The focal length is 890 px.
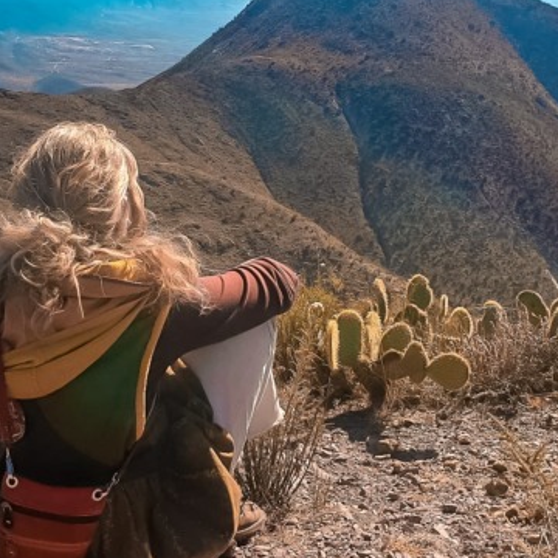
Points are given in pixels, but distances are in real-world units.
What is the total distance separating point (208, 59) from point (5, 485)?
70574 mm

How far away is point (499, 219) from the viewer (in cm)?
4385

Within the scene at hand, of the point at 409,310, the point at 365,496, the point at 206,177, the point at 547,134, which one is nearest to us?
the point at 365,496

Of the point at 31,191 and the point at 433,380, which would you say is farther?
the point at 433,380

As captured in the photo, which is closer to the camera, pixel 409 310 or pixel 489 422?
pixel 489 422

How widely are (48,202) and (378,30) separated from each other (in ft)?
223

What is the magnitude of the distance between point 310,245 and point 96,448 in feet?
109

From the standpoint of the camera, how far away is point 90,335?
223cm

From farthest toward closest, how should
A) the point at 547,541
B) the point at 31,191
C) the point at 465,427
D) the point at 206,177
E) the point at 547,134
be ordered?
the point at 547,134
the point at 206,177
the point at 465,427
the point at 547,541
the point at 31,191

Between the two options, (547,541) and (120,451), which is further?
(547,541)

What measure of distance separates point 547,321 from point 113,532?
3.76 meters

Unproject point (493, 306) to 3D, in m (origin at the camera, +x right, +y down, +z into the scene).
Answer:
(1.44, 0.18, 6.06)

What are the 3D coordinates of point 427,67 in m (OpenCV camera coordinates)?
(10.02, -14.35, 60.23)

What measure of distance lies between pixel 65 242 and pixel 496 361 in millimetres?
3607

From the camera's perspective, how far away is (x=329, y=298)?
7.35 meters

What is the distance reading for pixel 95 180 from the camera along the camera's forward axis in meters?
2.27

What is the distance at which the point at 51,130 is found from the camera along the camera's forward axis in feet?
7.72

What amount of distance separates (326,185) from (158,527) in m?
46.0

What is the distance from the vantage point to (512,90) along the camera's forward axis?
5825 cm

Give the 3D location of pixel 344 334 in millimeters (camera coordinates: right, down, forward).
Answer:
(377, 313, 5154)

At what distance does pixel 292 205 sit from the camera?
46.3m

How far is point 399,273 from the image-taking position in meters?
38.8

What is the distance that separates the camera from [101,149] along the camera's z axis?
2340 mm
